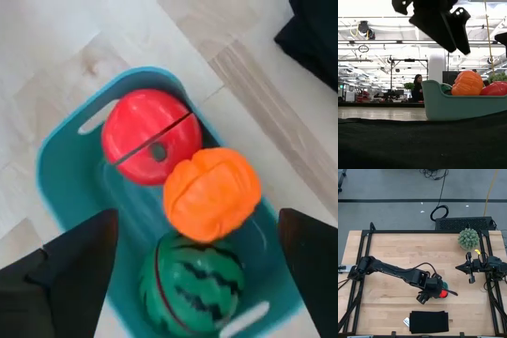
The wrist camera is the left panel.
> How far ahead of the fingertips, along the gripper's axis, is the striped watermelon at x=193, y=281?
1.3 inches
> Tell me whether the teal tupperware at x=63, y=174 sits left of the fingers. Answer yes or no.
yes
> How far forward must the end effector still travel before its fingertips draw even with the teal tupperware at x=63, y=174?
3.2 inches
